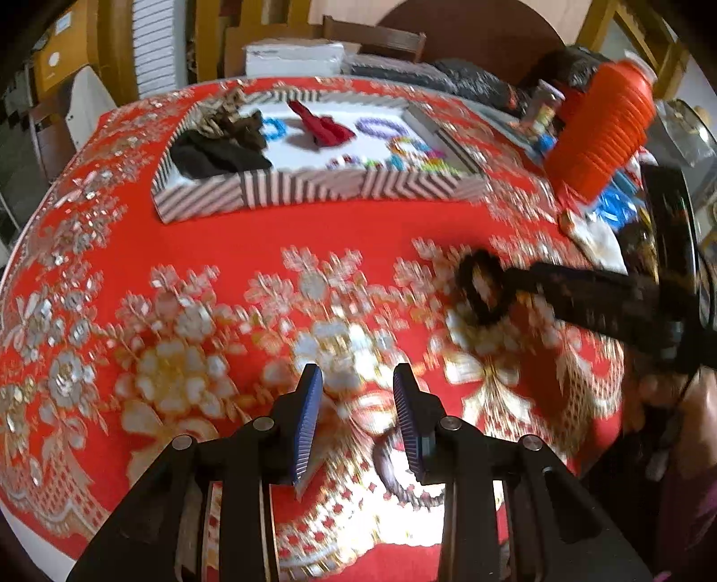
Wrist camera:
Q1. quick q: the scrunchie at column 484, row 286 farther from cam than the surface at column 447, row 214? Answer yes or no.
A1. No

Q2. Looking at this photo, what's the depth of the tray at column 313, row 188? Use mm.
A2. 215 millimetres

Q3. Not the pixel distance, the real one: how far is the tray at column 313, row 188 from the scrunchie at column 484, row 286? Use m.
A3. 0.167 metres

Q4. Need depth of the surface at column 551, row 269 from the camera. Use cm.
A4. 18.7 centimetres

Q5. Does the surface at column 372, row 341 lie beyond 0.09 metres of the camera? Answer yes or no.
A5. Yes

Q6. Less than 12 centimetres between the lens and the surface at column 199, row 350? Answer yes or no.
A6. No

